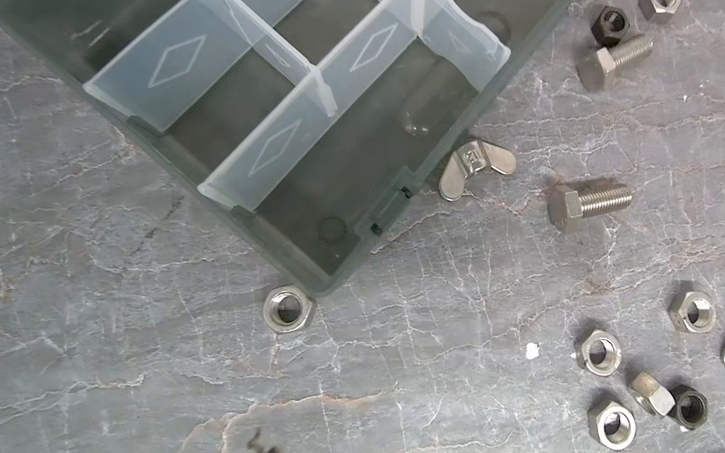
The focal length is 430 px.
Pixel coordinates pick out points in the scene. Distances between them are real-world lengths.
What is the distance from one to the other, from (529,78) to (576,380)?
18.1 centimetres

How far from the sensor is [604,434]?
0.215 m

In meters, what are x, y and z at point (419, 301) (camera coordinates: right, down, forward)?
(0.035, 0.041, 0.250)

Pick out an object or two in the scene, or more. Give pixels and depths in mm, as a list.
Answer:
- box [380,167]: 264 mm
- table [48,385]: 267 mm

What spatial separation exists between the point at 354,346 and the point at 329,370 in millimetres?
18

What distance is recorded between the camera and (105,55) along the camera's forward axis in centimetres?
28.9

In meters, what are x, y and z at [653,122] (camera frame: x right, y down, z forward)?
(0.194, -0.066, 0.249)

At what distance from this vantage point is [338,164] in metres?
0.266

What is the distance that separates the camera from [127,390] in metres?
0.262

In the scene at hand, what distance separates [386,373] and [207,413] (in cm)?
9.4

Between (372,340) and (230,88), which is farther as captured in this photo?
(230,88)

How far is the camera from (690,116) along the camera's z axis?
247 millimetres

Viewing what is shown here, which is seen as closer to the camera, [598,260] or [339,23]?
[598,260]

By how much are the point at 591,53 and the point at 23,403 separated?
37.1cm

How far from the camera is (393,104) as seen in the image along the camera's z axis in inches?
10.58

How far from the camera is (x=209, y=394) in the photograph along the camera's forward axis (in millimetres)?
256

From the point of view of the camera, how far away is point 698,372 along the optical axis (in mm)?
223

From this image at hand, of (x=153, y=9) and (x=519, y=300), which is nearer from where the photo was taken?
(x=519, y=300)
